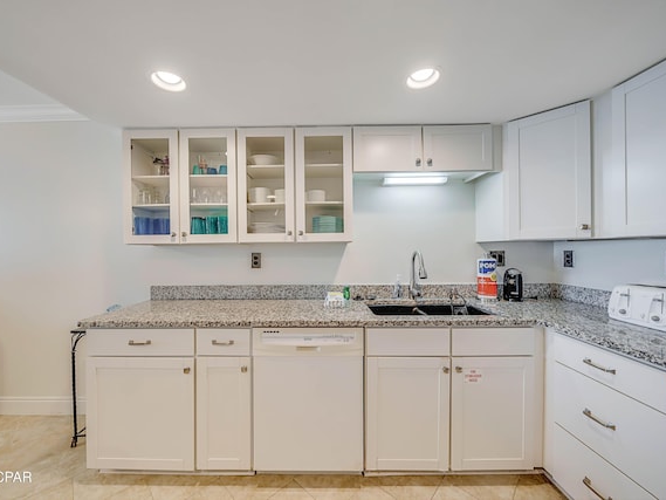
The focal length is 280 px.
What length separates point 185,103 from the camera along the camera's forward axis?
5.33ft

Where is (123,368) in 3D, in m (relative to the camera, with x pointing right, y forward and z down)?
(-1.16, 1.51, 0.65)

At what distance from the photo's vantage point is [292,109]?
1.72 metres

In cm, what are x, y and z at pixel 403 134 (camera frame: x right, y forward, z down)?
(47, 195, -79)

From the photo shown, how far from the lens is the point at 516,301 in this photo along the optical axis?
6.86 feet

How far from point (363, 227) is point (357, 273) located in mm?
365

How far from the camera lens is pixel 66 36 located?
43.6 inches

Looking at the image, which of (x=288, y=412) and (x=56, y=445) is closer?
(x=288, y=412)

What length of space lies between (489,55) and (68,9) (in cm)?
168

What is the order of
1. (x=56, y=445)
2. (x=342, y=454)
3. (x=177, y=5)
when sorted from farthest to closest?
1. (x=56, y=445)
2. (x=342, y=454)
3. (x=177, y=5)

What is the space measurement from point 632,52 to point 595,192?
0.70m

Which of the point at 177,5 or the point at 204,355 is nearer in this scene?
the point at 177,5

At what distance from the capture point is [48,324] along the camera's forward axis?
218cm

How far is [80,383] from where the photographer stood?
7.09 ft

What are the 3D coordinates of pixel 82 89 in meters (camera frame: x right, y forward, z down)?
(-1.35, 1.47, -0.86)

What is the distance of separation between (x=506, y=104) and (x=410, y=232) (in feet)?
3.26

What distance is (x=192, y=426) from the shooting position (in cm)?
152

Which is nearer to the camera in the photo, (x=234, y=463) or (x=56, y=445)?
(x=234, y=463)

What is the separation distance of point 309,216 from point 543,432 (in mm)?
1857

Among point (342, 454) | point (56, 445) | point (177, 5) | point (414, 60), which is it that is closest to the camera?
point (177, 5)

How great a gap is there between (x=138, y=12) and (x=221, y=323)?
4.52ft

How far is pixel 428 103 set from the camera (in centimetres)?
169

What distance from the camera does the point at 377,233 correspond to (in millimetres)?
2261
